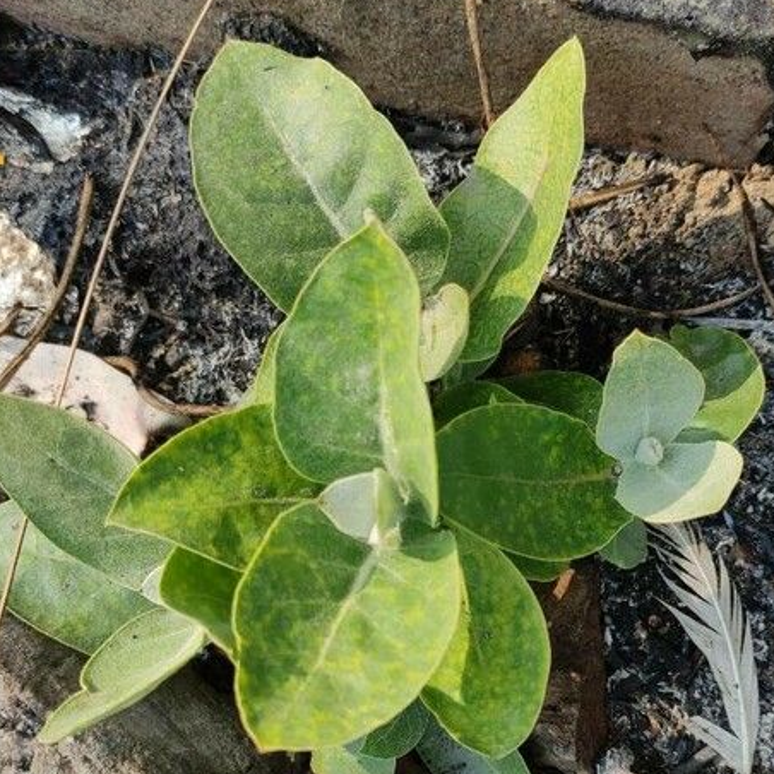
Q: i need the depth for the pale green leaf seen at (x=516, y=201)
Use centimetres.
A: 58.0 centimetres.
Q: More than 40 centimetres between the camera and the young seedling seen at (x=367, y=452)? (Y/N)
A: Y.
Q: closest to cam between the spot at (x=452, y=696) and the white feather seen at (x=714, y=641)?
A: The spot at (x=452, y=696).
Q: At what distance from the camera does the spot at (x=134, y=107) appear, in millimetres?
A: 687 millimetres.
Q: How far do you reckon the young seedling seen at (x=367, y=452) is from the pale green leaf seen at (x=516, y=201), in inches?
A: 4.1 inches.
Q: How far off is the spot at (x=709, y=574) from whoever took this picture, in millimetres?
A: 673 millimetres.
